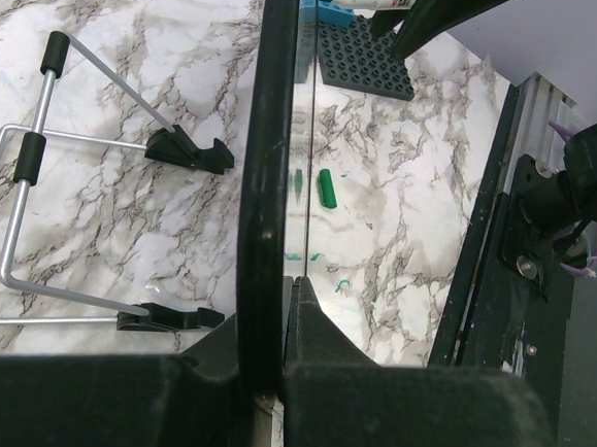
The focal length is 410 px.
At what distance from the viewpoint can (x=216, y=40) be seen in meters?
0.443

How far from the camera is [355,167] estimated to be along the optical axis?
0.443 m

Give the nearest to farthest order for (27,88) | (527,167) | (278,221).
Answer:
(278,221)
(27,88)
(527,167)

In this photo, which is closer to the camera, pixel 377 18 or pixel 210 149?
pixel 377 18

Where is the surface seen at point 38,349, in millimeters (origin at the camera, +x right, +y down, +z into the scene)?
(-173, 84, 264)

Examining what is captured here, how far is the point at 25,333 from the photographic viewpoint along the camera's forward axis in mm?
264

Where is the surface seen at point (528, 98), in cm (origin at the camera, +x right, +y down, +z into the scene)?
(36.6, -19.9, 64.1)

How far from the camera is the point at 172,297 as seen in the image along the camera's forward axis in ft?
1.022

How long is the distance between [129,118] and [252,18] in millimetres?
214

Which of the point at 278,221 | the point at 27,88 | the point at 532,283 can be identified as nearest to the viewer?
the point at 278,221

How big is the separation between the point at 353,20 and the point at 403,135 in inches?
6.85

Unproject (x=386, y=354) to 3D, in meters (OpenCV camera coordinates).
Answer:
(0.079, 0.119, 0.361)

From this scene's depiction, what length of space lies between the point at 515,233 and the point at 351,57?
0.296 metres

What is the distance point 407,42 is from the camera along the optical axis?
8.22 inches

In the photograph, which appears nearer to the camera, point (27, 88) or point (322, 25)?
point (27, 88)

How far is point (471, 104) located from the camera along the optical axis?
0.585m

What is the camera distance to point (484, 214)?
1.623 ft

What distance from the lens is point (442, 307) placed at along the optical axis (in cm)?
40.8

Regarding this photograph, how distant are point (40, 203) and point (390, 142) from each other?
0.361 metres

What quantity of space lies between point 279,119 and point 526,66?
75.5 centimetres

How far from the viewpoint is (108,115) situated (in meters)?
0.356

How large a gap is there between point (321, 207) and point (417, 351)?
0.165m

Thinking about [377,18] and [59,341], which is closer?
[377,18]
